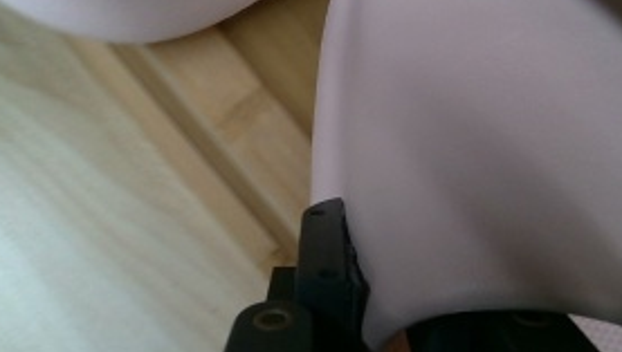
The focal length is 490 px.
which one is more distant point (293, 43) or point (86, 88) point (86, 88)
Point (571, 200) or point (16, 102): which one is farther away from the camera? point (16, 102)
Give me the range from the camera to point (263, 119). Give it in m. 0.147 m
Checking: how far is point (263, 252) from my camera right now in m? 0.324 m
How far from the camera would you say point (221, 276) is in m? 0.316 m
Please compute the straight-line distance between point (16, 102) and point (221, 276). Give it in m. 0.169 m
